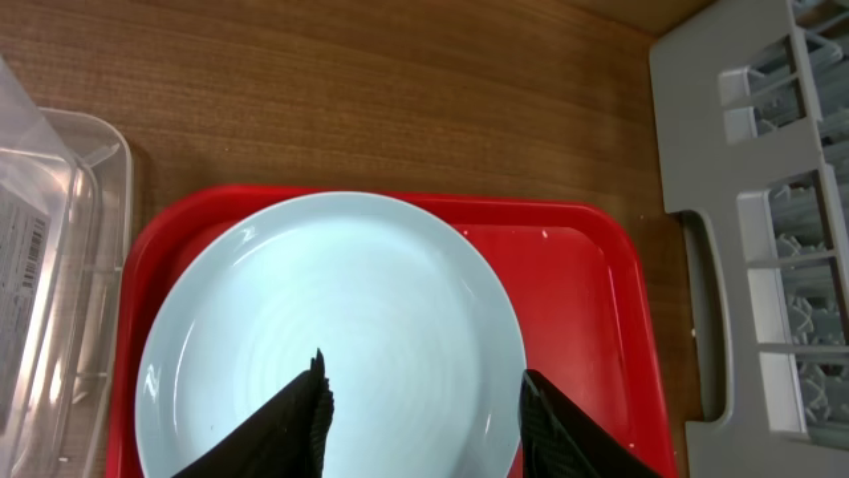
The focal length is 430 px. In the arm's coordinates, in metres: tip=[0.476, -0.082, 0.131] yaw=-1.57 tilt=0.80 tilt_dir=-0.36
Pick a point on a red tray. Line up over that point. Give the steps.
Red tray: pixel (555, 247)
Going straight down, the gripper lands at: (330, 374)
Gap right in the picture ≈ 0.143 m
Gap up in the picture ≈ 0.082 m
Picture right, in the arm's axes = (cos(yaw), sin(yaw)) = (cos(-1.57), sin(-1.57)) = (0.001, -1.000)
Picture up, in the arm's axes = (-sin(yaw), cos(yaw)) = (1.000, 0.001)
Move = gap right · picture right + gap up · picture up = 0.143 · (0.001, -1.000) + 0.082 · (1.000, 0.001) = (0.082, -0.143) m
Goal = tip + move = (0.476, -0.082) + (0.082, -0.143) = (0.558, -0.225) m
Length of the move = √(0.082² + (-0.143)²) = 0.165 m
Lined up already (within 0.02 m)? 0.165 ≥ 0.02, so no
